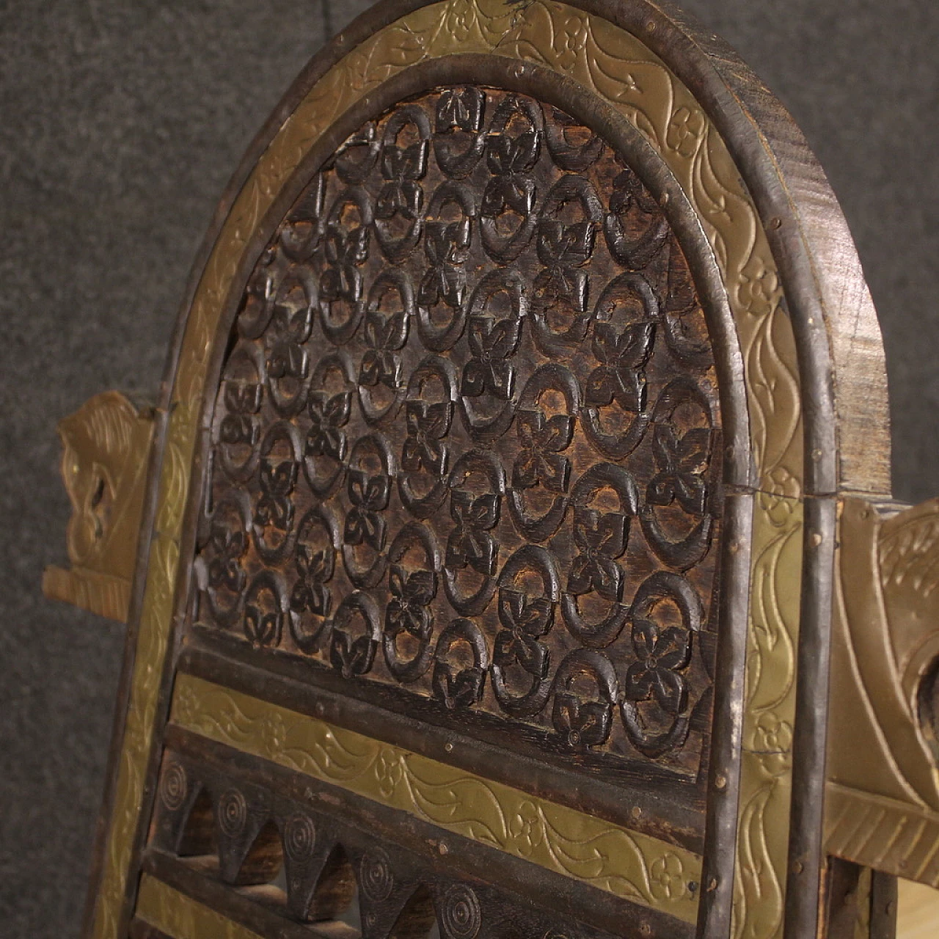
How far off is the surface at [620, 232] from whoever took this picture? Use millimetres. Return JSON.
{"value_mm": 1133}
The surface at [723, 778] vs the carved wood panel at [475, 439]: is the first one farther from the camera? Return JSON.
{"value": false}
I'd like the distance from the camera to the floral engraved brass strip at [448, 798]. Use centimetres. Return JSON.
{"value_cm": 120.8}
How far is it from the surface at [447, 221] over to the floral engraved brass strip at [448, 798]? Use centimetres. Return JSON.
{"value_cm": 36.1}
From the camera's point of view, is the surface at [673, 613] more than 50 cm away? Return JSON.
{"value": true}
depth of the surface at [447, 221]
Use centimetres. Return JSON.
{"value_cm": 125.4}
